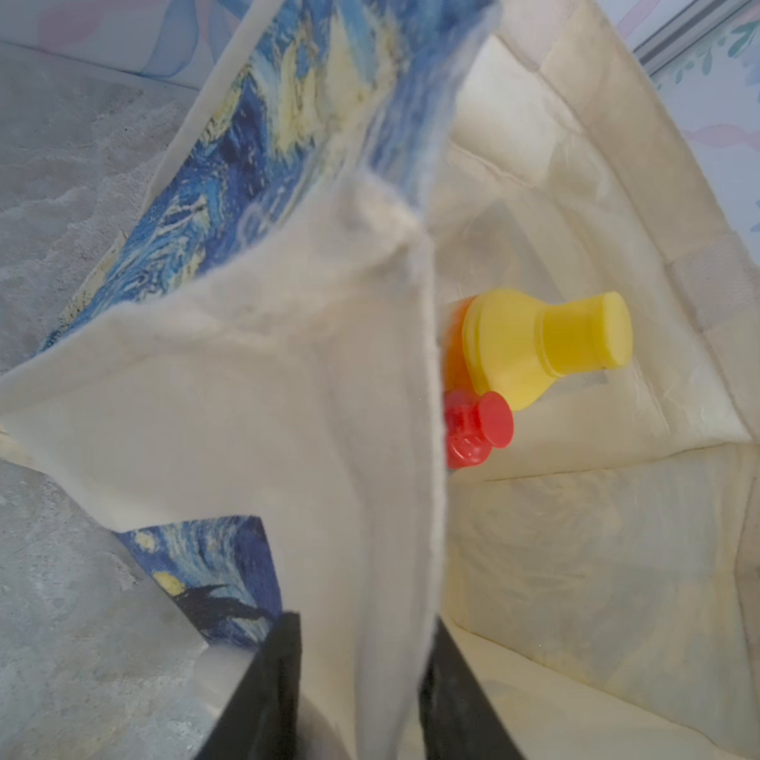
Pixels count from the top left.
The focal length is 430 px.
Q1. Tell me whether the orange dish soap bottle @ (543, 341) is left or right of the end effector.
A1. right

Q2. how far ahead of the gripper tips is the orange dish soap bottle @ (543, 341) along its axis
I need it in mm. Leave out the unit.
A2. 93

